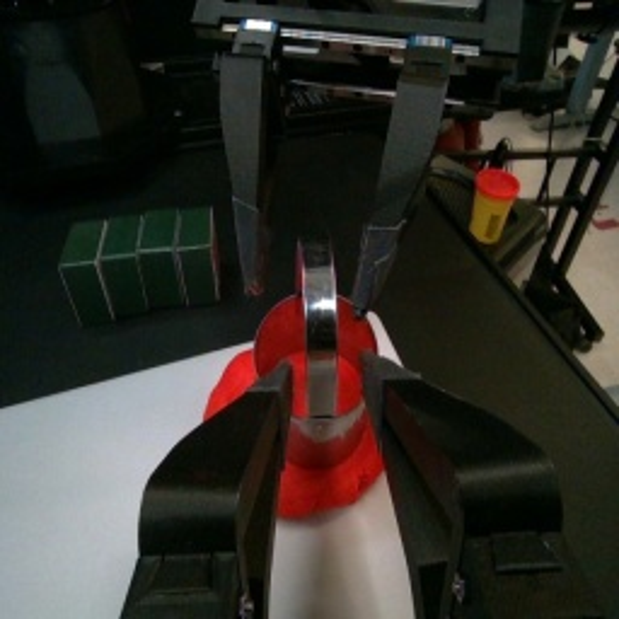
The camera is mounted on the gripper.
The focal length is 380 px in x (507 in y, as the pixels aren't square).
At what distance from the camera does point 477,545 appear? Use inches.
2.8

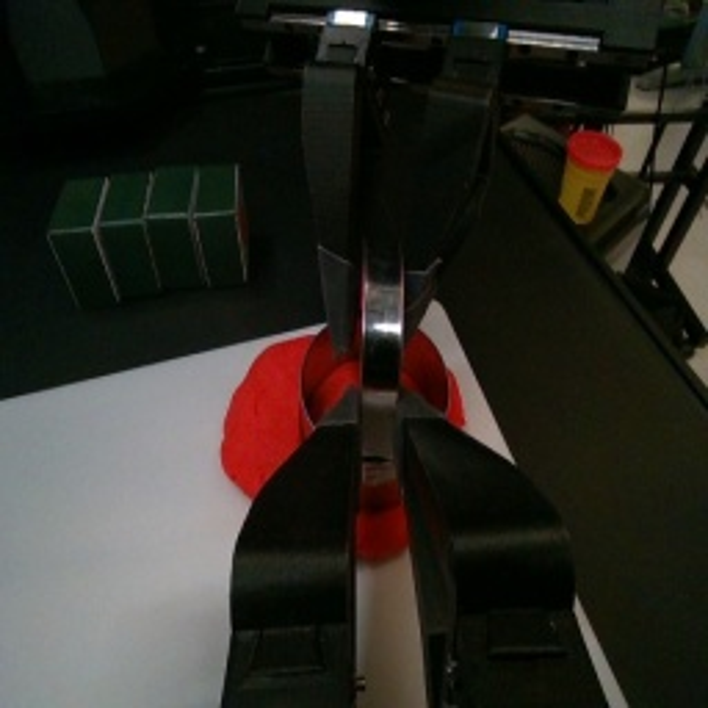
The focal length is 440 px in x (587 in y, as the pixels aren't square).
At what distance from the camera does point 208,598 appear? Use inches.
6.5

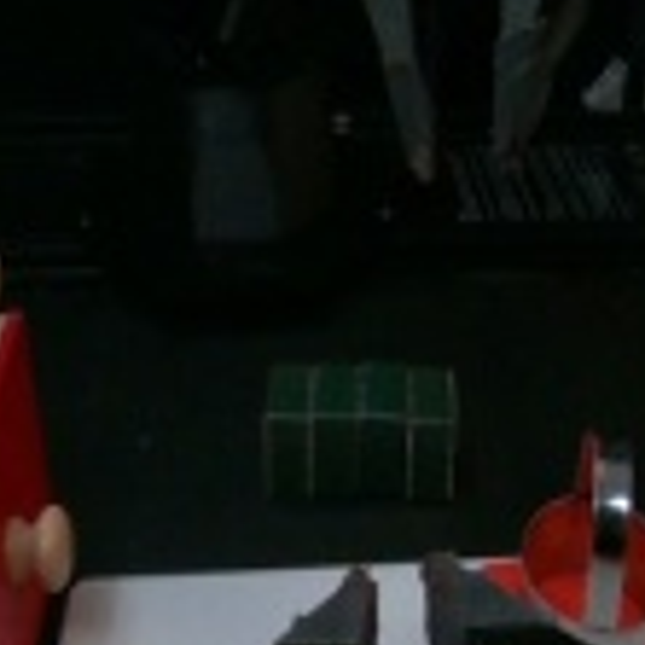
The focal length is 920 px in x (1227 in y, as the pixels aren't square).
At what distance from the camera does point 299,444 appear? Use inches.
16.8

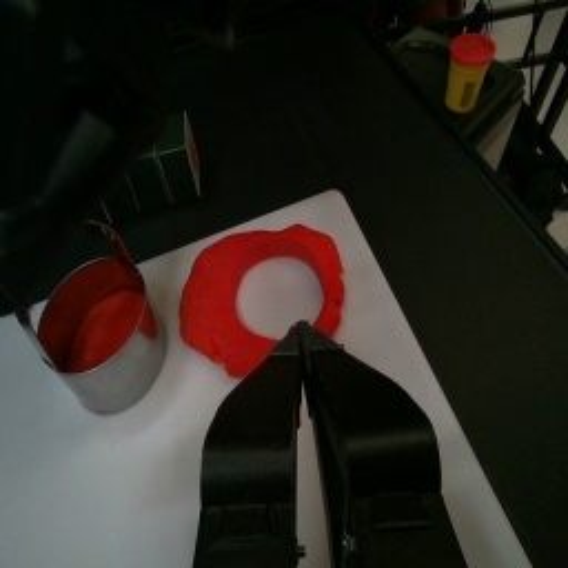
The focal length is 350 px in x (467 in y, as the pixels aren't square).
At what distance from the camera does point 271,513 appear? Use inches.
2.8

